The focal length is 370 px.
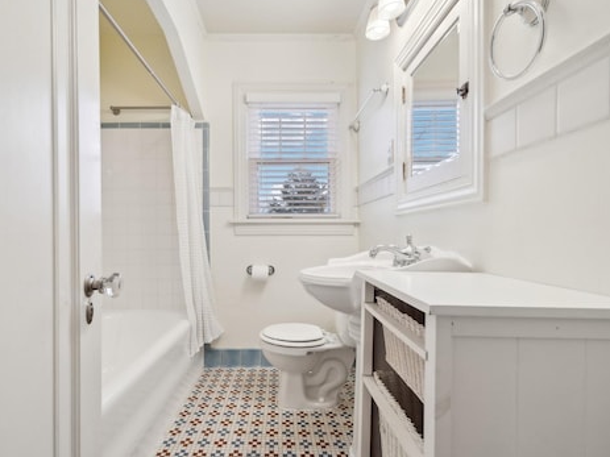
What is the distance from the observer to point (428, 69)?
1566 millimetres

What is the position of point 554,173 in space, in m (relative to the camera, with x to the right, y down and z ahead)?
(0.58, -0.13, 0.88)

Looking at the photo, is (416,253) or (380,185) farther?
(380,185)

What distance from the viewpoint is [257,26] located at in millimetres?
2509

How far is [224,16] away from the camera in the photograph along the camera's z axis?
239cm

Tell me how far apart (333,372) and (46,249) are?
1.63m

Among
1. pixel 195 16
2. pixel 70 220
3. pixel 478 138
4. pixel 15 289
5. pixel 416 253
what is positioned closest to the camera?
pixel 15 289

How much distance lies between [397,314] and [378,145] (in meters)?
1.50

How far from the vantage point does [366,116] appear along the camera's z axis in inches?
94.9

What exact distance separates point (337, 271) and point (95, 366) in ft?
2.86

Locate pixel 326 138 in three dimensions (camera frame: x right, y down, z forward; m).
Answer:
(0.15, -0.64, 2.69)

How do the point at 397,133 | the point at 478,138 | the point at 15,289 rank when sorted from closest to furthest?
the point at 15,289, the point at 478,138, the point at 397,133

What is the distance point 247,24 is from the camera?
2479 mm

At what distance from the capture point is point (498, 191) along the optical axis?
1109 millimetres

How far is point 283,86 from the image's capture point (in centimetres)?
262

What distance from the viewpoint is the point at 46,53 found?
0.65m

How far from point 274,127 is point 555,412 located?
2.38 meters

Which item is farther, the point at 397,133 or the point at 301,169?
the point at 301,169

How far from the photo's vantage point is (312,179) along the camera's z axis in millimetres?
2679

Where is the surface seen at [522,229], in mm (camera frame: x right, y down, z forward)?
(569, 4, 996)

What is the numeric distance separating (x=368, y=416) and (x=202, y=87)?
2276 millimetres

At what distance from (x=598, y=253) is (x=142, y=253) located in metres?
2.44

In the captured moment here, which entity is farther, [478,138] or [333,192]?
[333,192]
